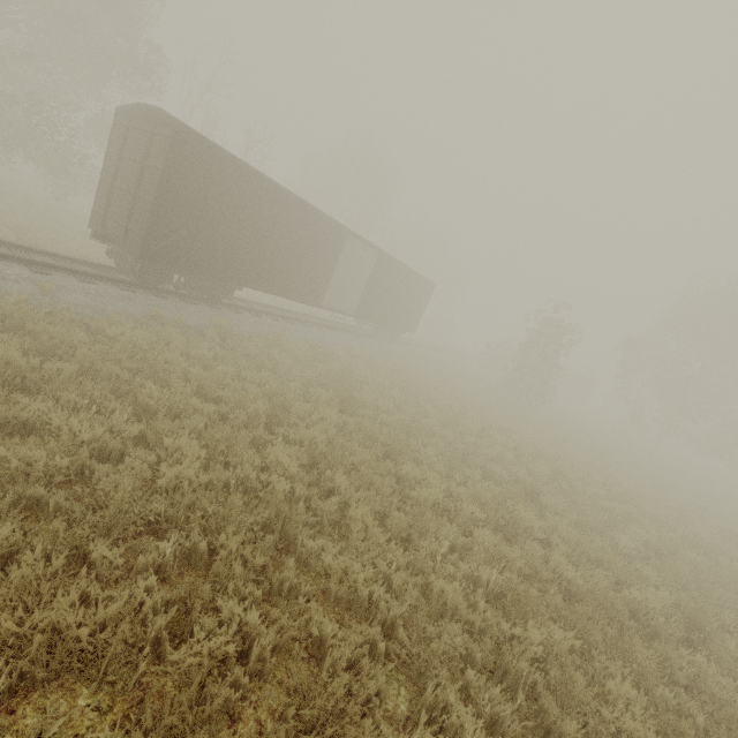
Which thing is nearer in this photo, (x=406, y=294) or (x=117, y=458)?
(x=117, y=458)

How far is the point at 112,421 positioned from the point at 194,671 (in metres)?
3.76

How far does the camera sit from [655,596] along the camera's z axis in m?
6.61

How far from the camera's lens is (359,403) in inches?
396

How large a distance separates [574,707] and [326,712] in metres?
2.78

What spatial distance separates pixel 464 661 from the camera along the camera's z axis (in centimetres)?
429

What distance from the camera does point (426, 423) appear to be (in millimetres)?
11398

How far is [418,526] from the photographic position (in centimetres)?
612

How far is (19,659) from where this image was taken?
2688mm

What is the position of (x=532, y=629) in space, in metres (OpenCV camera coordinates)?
(2.06, 3.29, 4.67)

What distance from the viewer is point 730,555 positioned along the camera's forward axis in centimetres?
1136

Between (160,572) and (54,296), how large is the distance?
8.01m

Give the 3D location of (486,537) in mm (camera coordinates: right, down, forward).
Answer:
(2039, 2944, 6430)

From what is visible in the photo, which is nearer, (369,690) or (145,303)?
(369,690)

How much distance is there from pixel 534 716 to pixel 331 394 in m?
7.56

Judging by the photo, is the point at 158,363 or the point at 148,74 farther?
the point at 148,74

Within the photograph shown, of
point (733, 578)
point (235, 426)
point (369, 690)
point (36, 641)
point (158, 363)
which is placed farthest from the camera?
point (733, 578)

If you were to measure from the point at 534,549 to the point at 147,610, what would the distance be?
614cm

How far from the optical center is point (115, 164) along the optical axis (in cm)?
1075

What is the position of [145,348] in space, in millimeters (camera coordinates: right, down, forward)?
(-4894, -443, 8094)

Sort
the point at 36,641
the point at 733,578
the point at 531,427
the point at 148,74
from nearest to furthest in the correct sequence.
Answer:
the point at 36,641 → the point at 733,578 → the point at 531,427 → the point at 148,74

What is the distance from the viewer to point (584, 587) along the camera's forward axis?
5.95 metres
